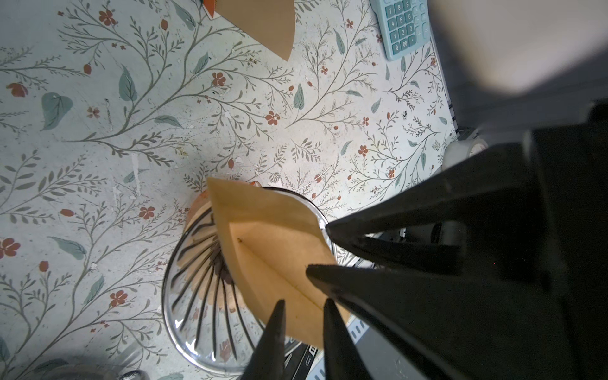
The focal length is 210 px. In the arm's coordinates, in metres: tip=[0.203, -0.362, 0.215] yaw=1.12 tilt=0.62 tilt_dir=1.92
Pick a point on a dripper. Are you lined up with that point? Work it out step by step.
Dripper: pixel (197, 296)
Going straight down, the gripper lands at: (230, 227)
Offset right in the picture ≈ -0.040 m
Offset up in the picture ≈ -0.013 m
Picture right, in the arm's axes = (cos(yaw), sin(yaw)) = (cos(1.12), sin(1.12)) = (0.436, 0.900)
Picture up, in the arm's axes = (-sin(yaw), cos(yaw)) = (-0.900, 0.436)
Move = offset right × picture right + offset up × picture up = -0.040 × (0.436, 0.900) + (-0.013) × (-0.900, 0.436) = (-0.006, -0.042) m
New position = tip + move = (0.203, -0.362) + (-0.006, -0.042) = (0.197, -0.404) m
Length of the move = √((-0.006)² + (-0.042)²) = 0.042 m
Lined up (within 0.02 m)? 0.042 ≥ 0.02, so no
